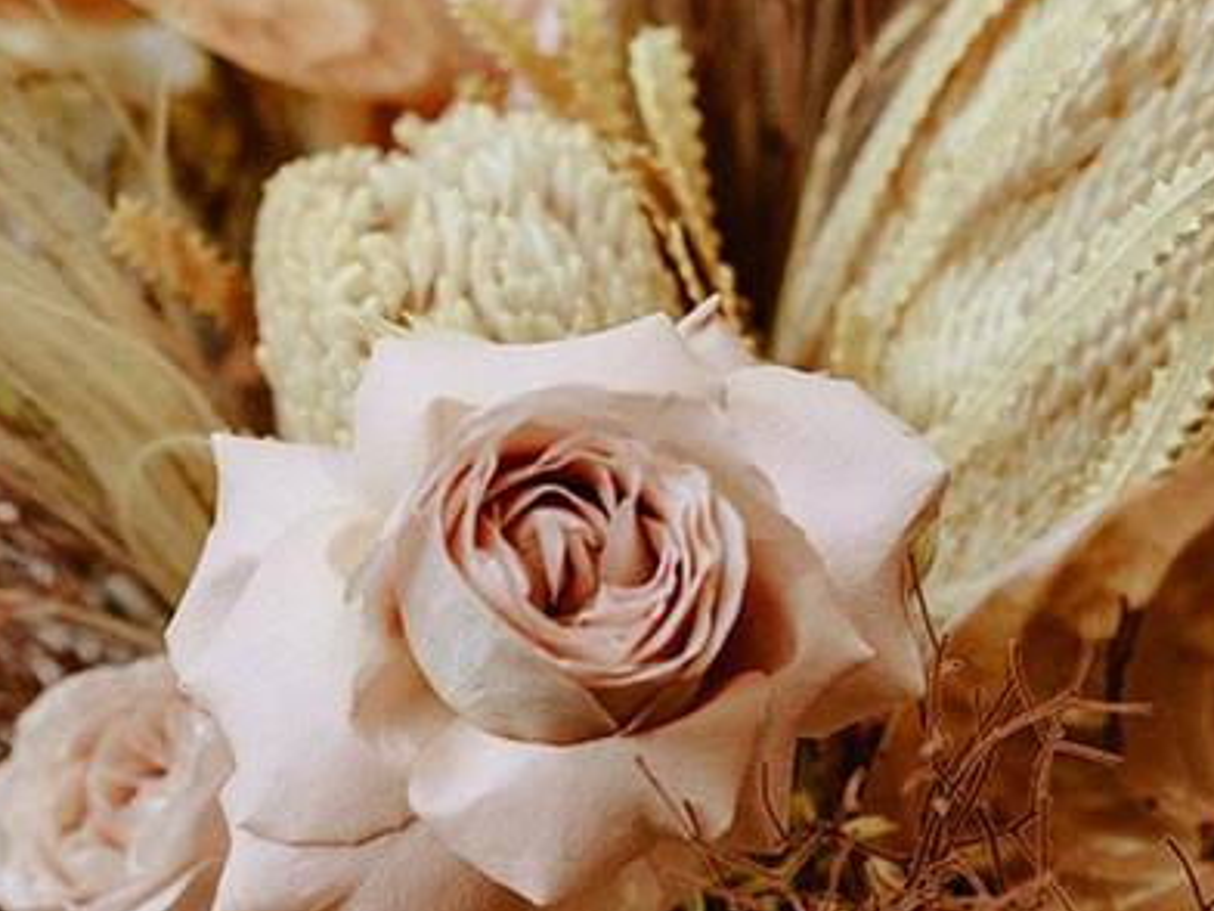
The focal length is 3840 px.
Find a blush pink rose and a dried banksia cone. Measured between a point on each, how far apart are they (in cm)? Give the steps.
Blush pink rose: at (543, 633), depth ≈ 41.3 cm
Dried banksia cone: at (1135, 100), depth ≈ 49.1 cm
Gap across the image ≈ 9.9 cm
Depth gap = 49.1 − 41.3 = 7.8 cm
Straight-line distance = √(gap across the image² + depth gap²) = √(9.9² + 7.8²) = 12.6 cm
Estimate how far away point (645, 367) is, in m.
0.43
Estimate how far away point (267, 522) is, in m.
0.44
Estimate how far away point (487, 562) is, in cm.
41.4
